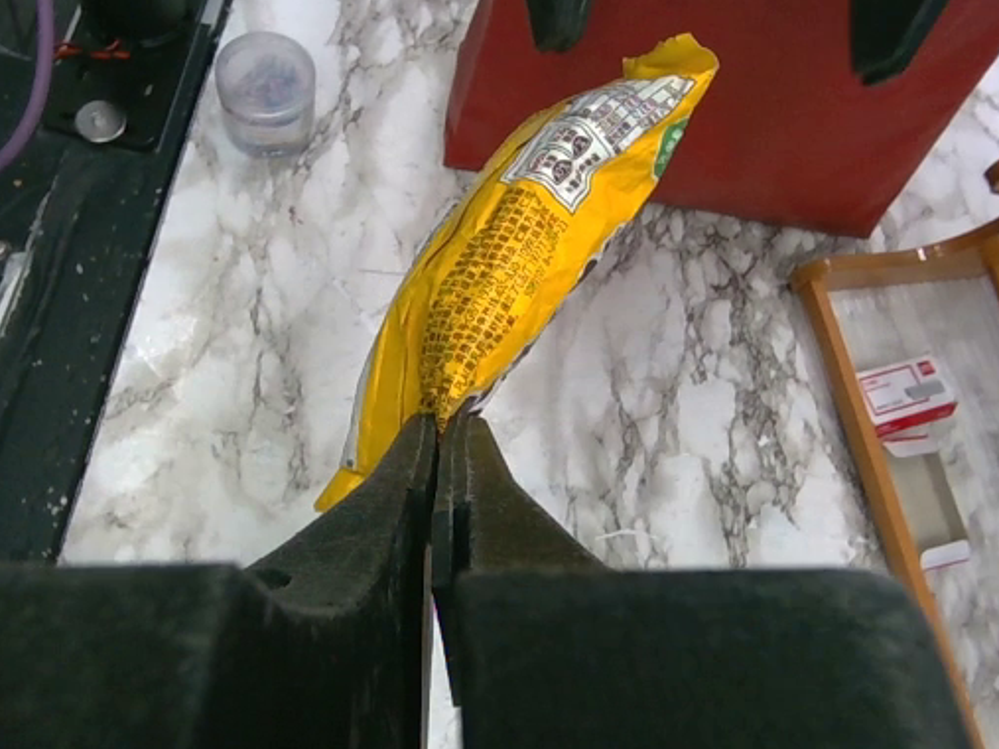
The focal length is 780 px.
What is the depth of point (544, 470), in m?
0.467
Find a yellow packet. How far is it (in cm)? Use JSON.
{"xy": [576, 172], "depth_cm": 15.7}
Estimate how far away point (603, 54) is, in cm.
41.3
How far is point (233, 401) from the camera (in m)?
0.444
